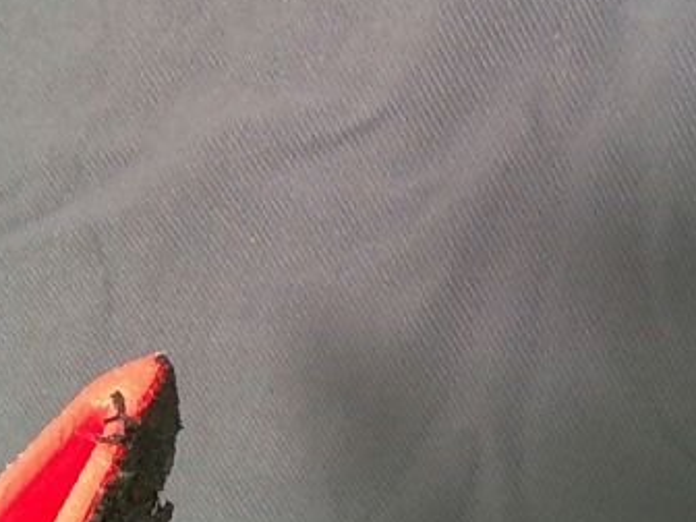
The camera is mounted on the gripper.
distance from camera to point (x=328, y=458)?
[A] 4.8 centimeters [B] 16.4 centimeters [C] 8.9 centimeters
[B]
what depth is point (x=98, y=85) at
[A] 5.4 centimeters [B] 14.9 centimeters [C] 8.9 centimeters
[B]
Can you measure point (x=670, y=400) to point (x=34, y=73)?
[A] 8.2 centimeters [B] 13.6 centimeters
[B]
